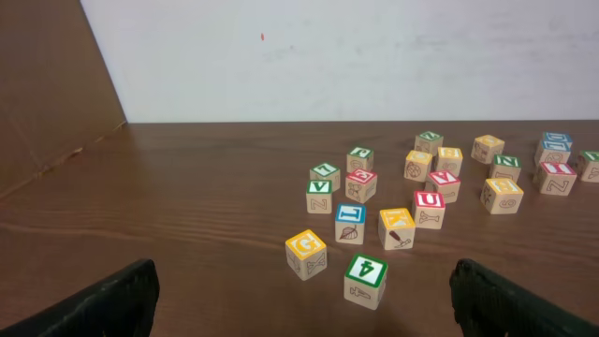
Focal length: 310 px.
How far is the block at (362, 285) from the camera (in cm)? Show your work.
Physical size ~ 4.2 cm
Opposite edges: (357, 303), (373, 257)
Size in the image = sqrt((373 - 357)**2 + (303 - 257)**2) = 49 px
Depth = focal length * physical size / size in the image = 310 * 4.2 / 49 = 26.6 cm
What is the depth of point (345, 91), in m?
0.587
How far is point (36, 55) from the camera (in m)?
0.505
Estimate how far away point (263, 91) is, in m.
0.614
